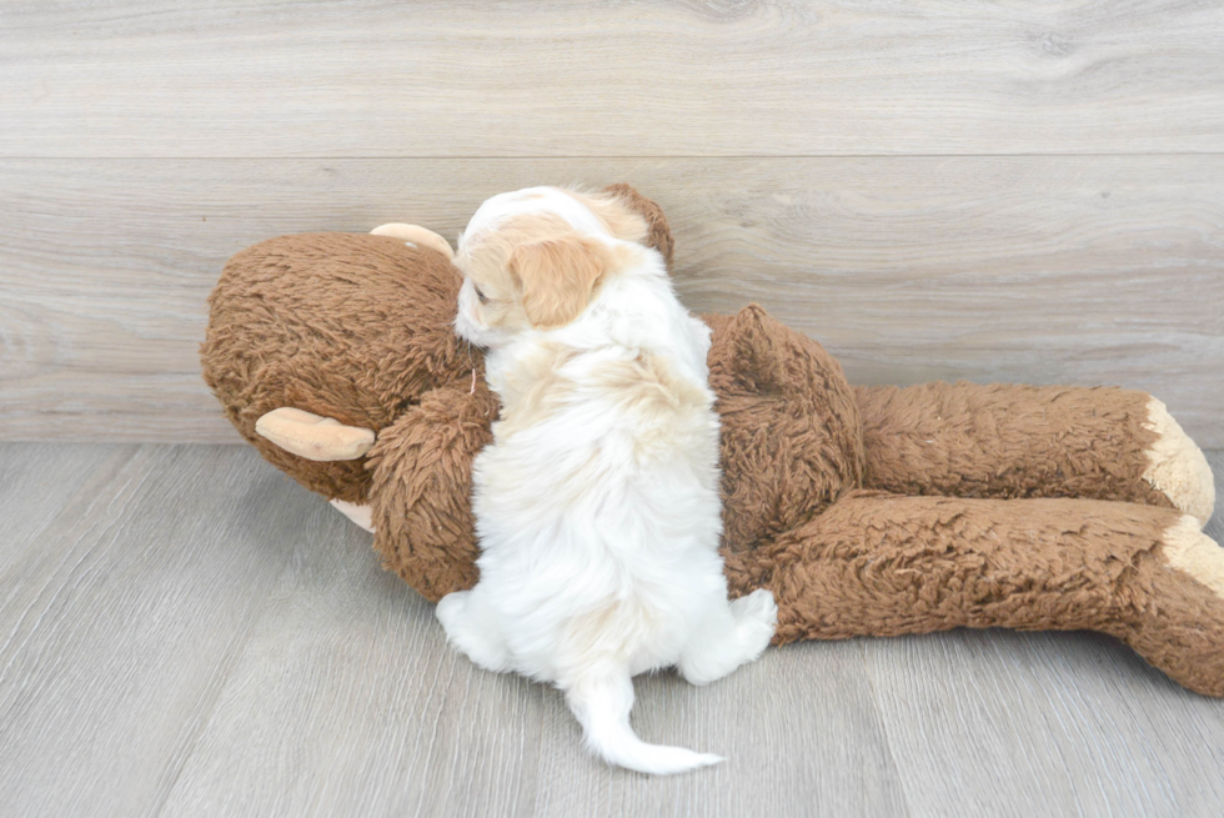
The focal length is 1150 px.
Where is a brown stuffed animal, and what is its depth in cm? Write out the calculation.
Location: (787, 463)
Edge pixels: (210, 344), (1222, 568)
Apparent span = √((1222 - 210)² + (568 - 344)²) = 1036 px
True span ≈ 51.4 cm
Depth = focal length × true span / apparent span = 1150 × 51.4 / 1036 = 57.1 cm
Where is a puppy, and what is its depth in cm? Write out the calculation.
Location: (592, 472)
Edge pixels: (552, 187), (637, 767)
Apparent span = √((637 - 552)² + (767 - 187)²) = 586 px
True span ≈ 26.6 cm
Depth = focal length × true span / apparent span = 1150 × 26.6 / 586 = 52.2 cm
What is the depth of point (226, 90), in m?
0.626
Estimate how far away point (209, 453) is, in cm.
74.3
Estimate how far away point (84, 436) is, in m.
0.752
